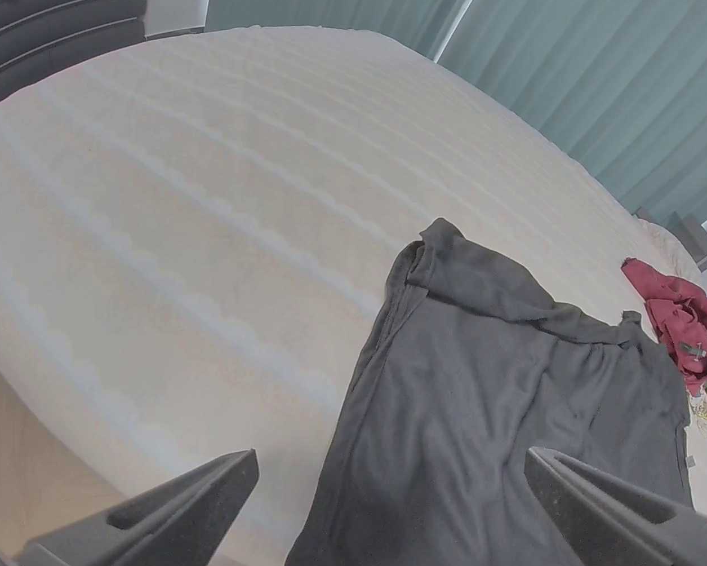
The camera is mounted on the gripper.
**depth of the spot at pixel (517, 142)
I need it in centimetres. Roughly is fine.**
71 centimetres, roughly.

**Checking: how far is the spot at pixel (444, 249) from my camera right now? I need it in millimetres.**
Maybe 255 millimetres.

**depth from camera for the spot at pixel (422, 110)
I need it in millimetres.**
Somewhere near 538 millimetres.

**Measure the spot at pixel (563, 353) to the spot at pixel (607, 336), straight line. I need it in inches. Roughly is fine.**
Somewhere around 5 inches.

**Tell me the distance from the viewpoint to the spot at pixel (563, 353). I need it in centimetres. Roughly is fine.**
25 centimetres from the camera.

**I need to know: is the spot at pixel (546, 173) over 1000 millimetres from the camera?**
No.

